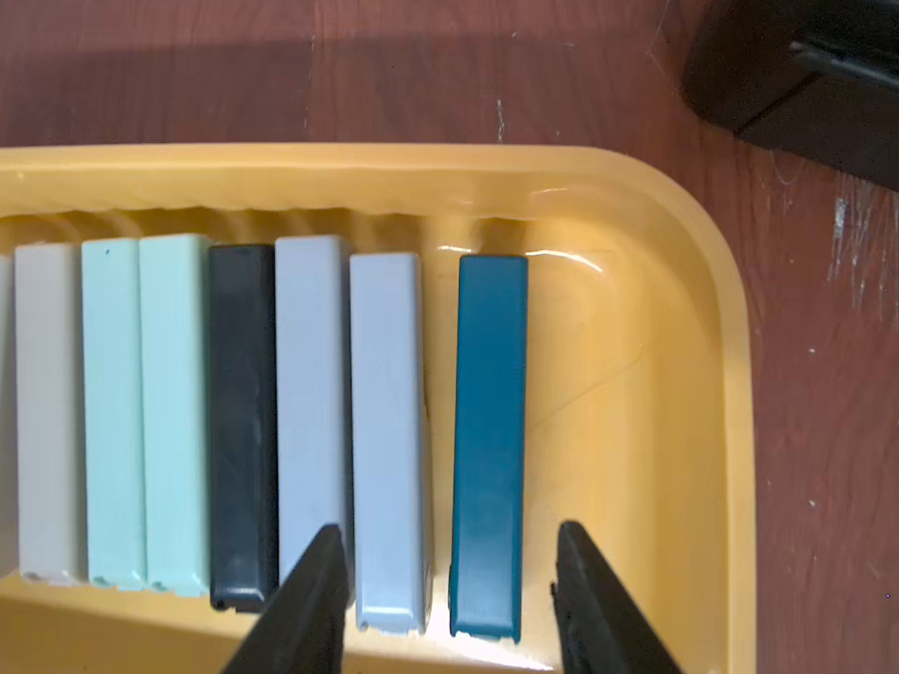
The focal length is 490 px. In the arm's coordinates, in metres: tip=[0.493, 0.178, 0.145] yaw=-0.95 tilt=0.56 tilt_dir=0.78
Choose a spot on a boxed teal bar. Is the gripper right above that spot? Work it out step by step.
Boxed teal bar: pixel (490, 443)
Going straight down, the gripper lands at: (485, 439)
Offset right in the picture: about 0.002 m
Offset up in the picture: about -0.002 m
Picture right, in the arm's axes = (cos(yaw), sin(yaw)) = (cos(-0.95), sin(-0.95)) = (0.582, -0.813)
Picture up, in the arm's axes = (-sin(yaw), cos(yaw)) = (0.813, 0.582)
Move = offset right * picture right + offset up * picture up = 0.002 * (0.582, -0.813) + (-0.002) * (0.813, 0.582) = (0.000, -0.003) m
New position = tip + move = (0.493, 0.178) + (0.000, -0.003) = (0.493, 0.175) m
Distance to move = sqrt(0.000^2 + (-0.003)^2) = 0.003 m
Lined up (within 0.02 m)? 0.003 < 0.02, so yes
